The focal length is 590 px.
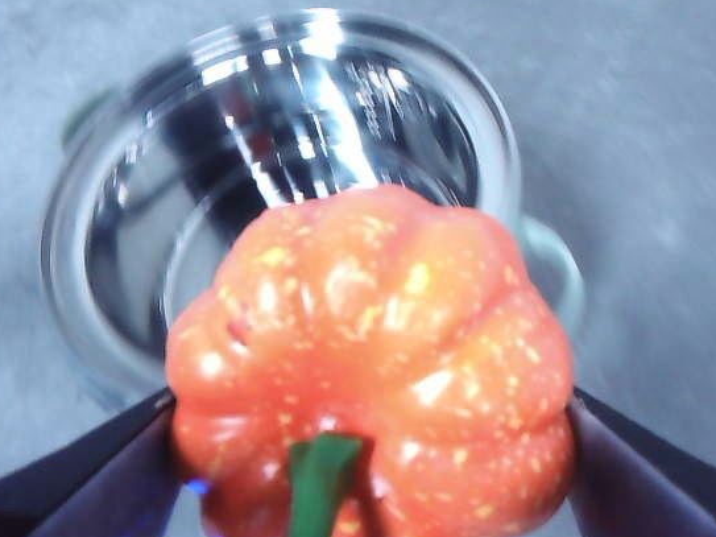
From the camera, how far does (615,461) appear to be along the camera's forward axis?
0.287ft

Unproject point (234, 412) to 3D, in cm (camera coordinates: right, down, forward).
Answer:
(-2.0, 2.4, 9.8)

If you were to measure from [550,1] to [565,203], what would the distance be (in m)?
0.226

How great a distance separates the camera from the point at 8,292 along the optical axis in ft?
1.539

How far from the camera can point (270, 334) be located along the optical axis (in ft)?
0.305

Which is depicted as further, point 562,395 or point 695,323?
point 695,323

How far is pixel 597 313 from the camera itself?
37.5cm

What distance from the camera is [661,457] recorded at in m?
0.081

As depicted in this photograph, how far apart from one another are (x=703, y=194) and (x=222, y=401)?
1.344 ft

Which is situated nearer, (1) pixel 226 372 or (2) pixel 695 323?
(1) pixel 226 372

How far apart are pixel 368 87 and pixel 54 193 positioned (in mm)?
183

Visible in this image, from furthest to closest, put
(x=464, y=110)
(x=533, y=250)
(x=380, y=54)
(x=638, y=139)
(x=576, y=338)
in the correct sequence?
(x=638, y=139) > (x=576, y=338) > (x=380, y=54) > (x=464, y=110) > (x=533, y=250)

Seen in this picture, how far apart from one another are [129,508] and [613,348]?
13.15 inches

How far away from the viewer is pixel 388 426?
92 mm

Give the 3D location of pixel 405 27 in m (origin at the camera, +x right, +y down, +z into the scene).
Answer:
(0.026, -0.134, 0.333)

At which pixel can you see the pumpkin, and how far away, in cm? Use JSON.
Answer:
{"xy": [376, 376], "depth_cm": 9.1}

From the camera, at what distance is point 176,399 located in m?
0.105

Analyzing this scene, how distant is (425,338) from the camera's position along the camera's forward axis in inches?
3.49
